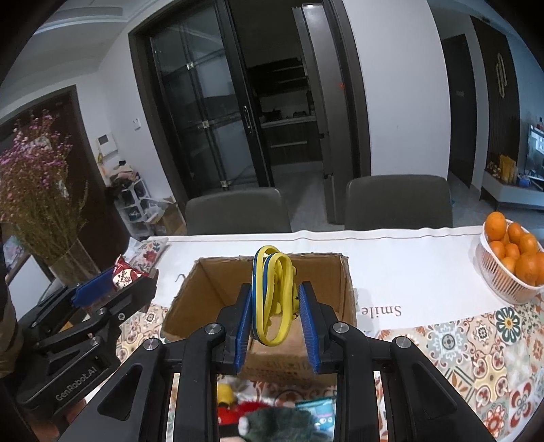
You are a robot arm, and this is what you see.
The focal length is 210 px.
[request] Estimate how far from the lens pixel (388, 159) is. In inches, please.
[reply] 44.5 inches
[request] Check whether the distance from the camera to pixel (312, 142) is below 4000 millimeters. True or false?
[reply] True
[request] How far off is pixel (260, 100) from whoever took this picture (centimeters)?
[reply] 306.6 centimeters
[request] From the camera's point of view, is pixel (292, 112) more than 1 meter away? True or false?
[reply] True
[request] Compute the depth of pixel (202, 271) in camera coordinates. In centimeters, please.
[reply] 33.8 centimeters
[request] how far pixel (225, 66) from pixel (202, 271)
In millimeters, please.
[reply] 1426 millimeters
